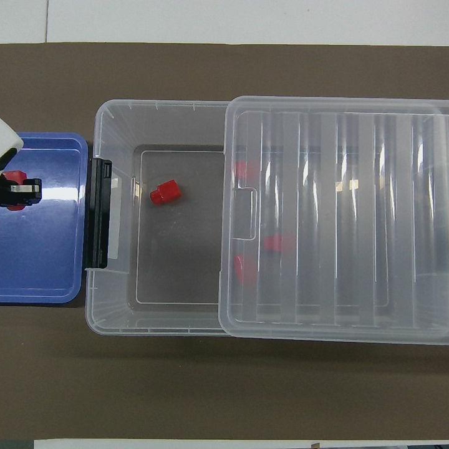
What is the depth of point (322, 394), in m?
0.82
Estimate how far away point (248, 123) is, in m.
0.70
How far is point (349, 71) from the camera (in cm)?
89.1
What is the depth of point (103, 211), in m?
0.69
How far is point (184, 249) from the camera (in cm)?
85.0
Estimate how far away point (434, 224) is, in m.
0.68
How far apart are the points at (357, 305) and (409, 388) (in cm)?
28.4
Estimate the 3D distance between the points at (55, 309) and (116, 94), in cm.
45.3
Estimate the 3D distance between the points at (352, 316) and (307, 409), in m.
0.26
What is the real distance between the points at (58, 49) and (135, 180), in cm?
32.3
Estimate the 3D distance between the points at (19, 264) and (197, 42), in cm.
58.3
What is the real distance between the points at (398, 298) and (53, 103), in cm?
75.7
